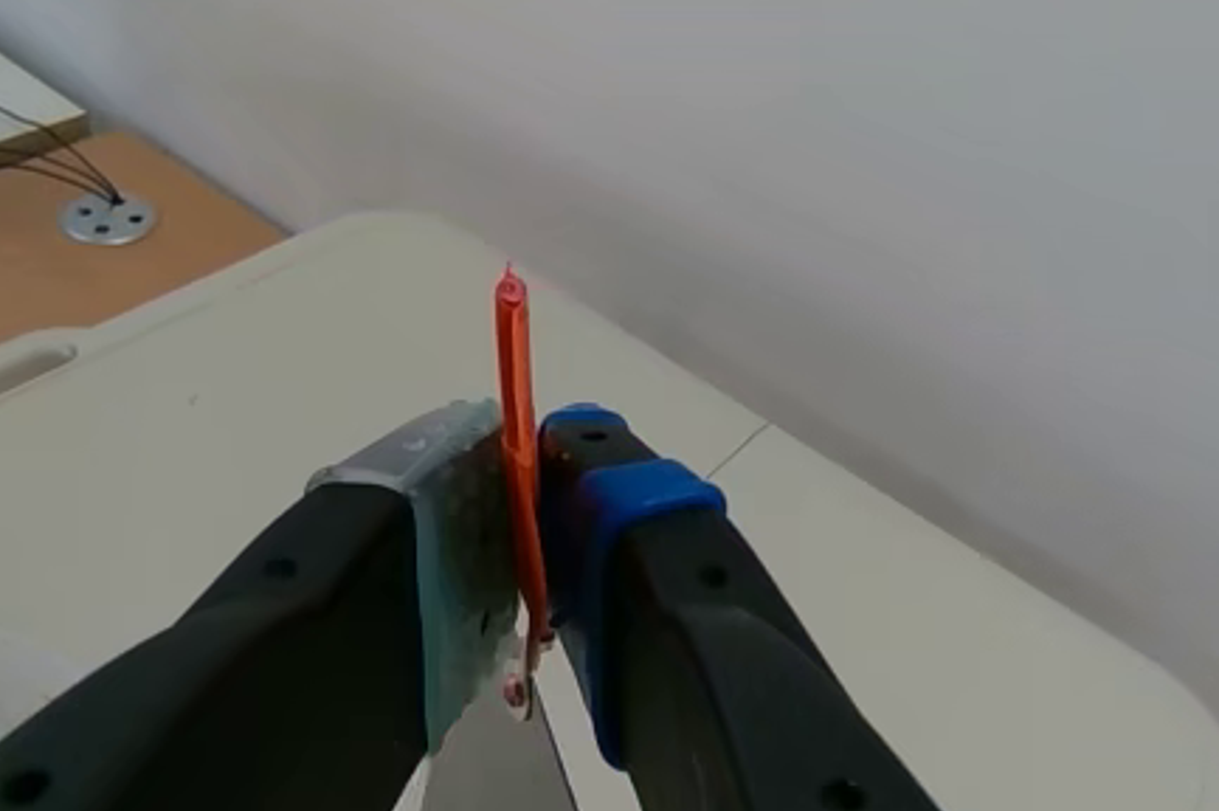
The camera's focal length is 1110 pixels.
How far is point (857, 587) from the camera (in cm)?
50.4
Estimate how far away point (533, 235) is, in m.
0.80
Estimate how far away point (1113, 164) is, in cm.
54.5
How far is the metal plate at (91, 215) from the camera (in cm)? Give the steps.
Real size: about 7.7 cm
Edge pixels: (60, 218), (156, 218)
Size in the image = 156 - 60 = 96 px
Depth = focal length * real size / size in the image = 1110 * 7.7 / 96 = 89.0 cm
